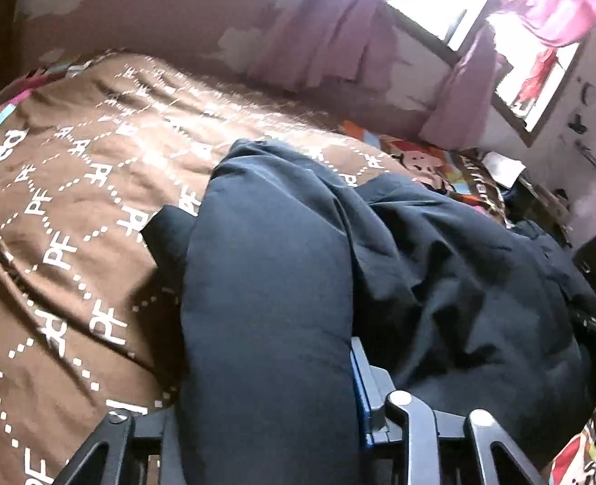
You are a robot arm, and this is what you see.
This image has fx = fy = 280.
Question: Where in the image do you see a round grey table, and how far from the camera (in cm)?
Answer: I can't see the round grey table here.

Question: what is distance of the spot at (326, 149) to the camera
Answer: About 41.4 cm

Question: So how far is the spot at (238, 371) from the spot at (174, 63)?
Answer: About 99.6 cm

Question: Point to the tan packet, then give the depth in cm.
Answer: No tan packet in view, so I can't say.

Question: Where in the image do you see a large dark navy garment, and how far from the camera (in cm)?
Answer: (434, 275), 14.6 cm

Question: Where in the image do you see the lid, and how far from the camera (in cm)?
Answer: I can't tell, because I don't see any lid.

